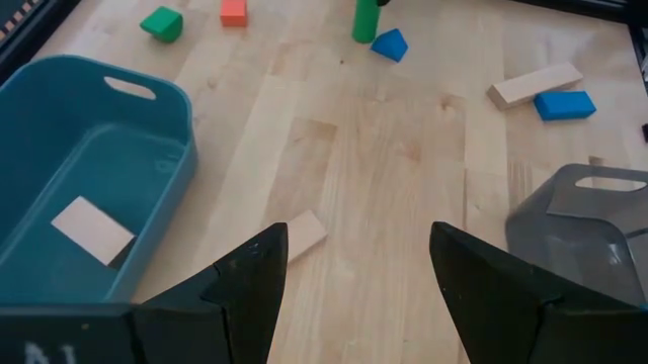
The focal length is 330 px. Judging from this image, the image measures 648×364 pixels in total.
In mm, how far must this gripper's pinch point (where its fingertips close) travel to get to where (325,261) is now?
189

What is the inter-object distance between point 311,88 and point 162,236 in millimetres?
219

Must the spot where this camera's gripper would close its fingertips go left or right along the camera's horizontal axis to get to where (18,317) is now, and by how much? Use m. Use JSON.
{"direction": "left", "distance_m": 0.044}

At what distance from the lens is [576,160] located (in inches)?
14.21

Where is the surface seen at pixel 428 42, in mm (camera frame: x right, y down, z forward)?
(132, -185, 423)

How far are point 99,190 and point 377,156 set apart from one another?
26.9cm

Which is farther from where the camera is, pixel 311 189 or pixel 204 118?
pixel 204 118

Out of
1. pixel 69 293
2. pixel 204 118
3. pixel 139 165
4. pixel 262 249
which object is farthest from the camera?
pixel 204 118

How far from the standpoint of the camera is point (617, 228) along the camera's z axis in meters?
0.324

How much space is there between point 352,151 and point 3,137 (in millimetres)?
295

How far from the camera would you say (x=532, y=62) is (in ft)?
1.386

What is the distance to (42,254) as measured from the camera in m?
0.273

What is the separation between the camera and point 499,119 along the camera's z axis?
37.7 centimetres

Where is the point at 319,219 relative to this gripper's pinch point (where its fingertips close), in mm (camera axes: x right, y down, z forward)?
(-17, 13, 198)

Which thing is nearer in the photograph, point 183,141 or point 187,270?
point 187,270

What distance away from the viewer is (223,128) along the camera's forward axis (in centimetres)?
34.3

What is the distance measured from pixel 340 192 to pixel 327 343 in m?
0.135

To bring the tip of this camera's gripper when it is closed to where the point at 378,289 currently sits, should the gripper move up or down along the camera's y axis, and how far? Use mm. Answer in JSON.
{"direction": "down", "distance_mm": 71}

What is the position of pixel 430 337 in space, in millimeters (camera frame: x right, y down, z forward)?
(86, 126, 271)

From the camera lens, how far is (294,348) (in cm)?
26.0

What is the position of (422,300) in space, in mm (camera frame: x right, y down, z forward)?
(83, 100, 283)

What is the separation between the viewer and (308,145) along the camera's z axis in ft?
1.123

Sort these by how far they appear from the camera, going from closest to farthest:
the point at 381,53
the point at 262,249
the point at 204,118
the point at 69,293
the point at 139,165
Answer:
1. the point at 262,249
2. the point at 69,293
3. the point at 139,165
4. the point at 204,118
5. the point at 381,53

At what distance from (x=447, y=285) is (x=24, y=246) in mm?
342

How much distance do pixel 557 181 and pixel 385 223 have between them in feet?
0.481

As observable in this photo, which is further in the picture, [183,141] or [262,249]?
[183,141]

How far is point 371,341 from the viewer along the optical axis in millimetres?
266
